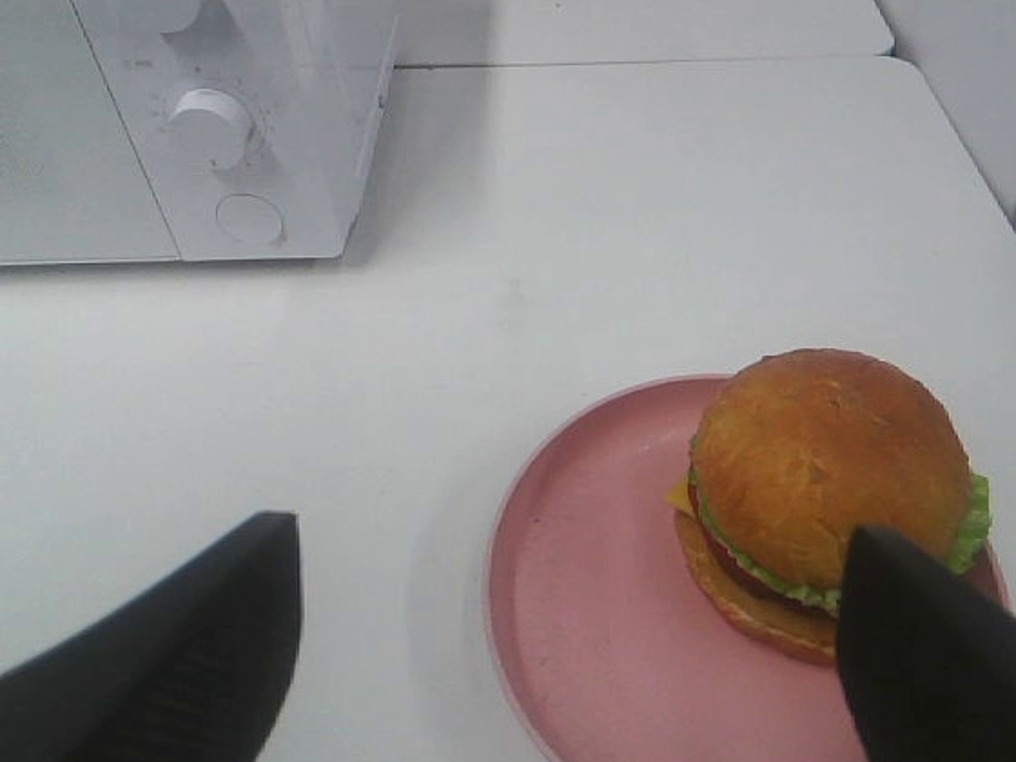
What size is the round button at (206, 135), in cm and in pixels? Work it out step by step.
Actual span: about 3.8 cm
Opposite edges: (194, 161), (228, 93)
Apparent span = sqrt((228 - 194)^2 + (161 - 93)^2) = 76 px
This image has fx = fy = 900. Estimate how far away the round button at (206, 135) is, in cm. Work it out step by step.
Depth = focal length * actual span / apparent span = 900 * 3.8 / 76 = 45.0 cm
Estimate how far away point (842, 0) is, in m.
0.764
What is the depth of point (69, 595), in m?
0.395
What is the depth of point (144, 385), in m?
0.477
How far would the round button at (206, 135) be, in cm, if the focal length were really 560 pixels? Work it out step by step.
Depth = focal length * actual span / apparent span = 560 * 3.8 / 76 = 28.0 cm
